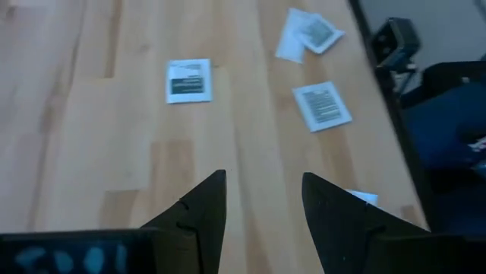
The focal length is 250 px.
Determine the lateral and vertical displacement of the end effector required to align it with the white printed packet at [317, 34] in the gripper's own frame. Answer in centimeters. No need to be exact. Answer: Shift 9 cm to the right and 7 cm up.
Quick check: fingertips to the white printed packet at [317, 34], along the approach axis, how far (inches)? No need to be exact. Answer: 10 in more.
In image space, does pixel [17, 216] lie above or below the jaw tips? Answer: Pixel [17, 216] appears below the jaw tips in the picture.
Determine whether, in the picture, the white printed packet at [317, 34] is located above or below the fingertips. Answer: The white printed packet at [317, 34] appears above the fingertips in the picture.
